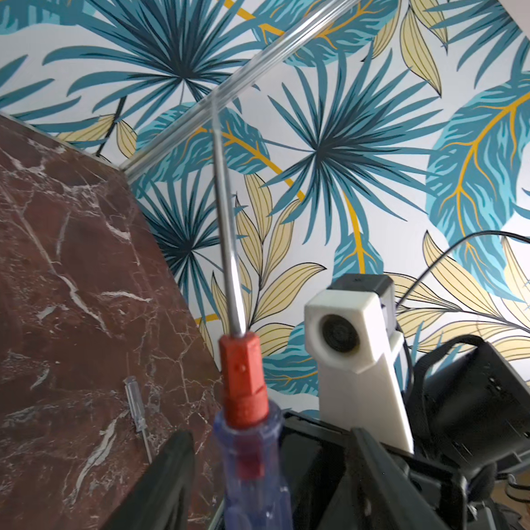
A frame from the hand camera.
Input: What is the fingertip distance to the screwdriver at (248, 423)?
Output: 18 mm.
